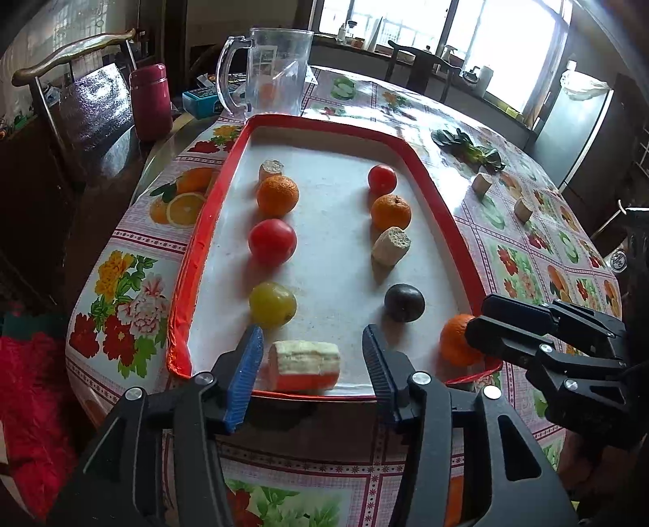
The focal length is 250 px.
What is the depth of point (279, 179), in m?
0.191
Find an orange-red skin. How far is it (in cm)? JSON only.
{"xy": [304, 367], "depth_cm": 11.4}
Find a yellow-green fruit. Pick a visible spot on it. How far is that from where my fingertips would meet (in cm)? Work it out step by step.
Where the fingertips would meet: at (311, 330), depth ≈ 13.1 cm
Yellow-green fruit: at (272, 304), depth ≈ 13.3 cm
Forward = object depth - fingertip depth = 13.3 - 13.1 = 0.2 cm
Right of the fingertips ≈ -2.1 cm
Down from the fingertips ≈ -1.4 cm
Total distance = √(forward² + right² + down²) = √(0.2² + (-2.1)² + (-1.4)²) = 2.5 cm
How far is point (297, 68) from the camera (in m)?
0.245
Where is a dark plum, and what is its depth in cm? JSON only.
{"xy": [405, 303], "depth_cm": 14.8}
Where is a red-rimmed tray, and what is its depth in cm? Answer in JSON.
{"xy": [420, 177], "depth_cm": 25.7}
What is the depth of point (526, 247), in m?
0.262
